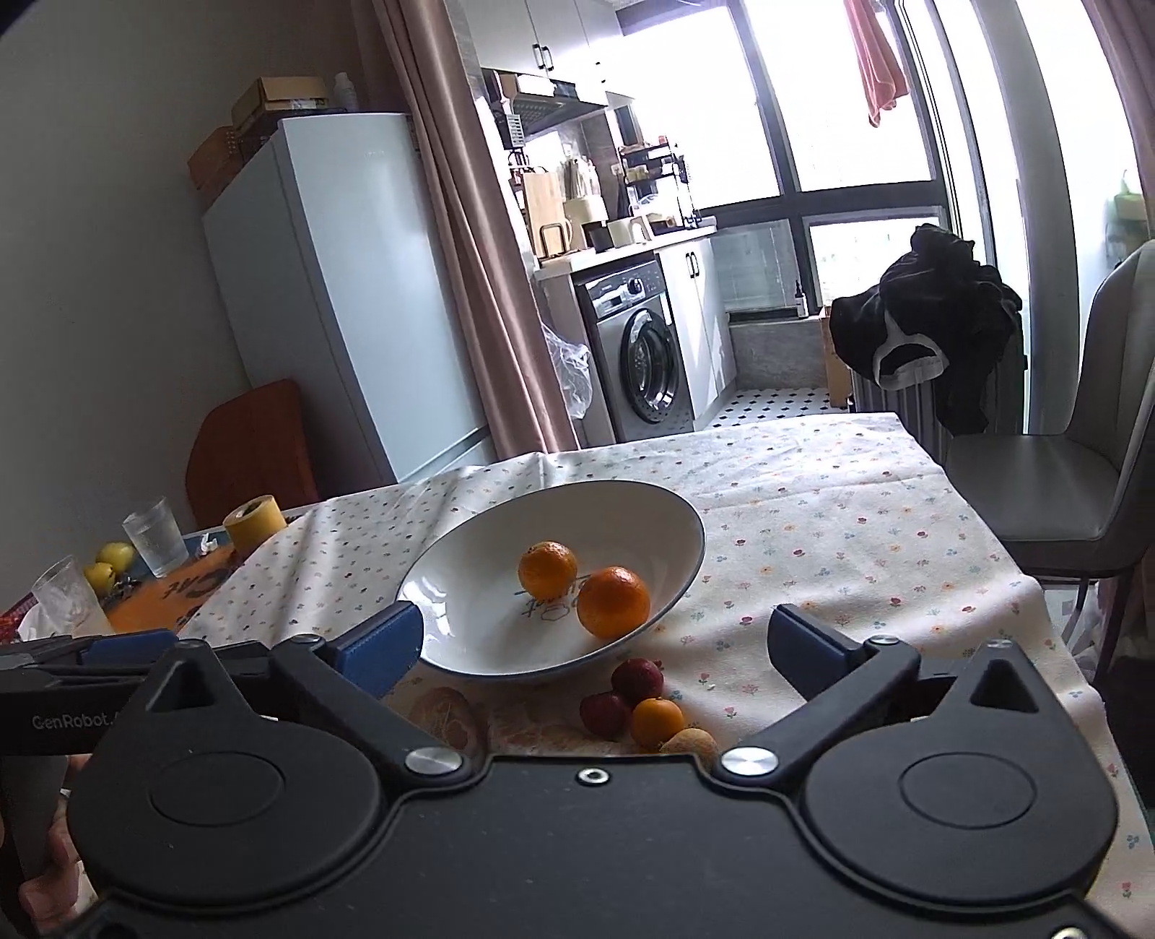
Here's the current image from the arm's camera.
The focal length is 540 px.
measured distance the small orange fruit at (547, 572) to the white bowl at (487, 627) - 2.2 inches
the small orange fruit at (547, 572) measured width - 1.6 inches
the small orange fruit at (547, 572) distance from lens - 13.4 inches
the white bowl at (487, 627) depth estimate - 13.5 inches
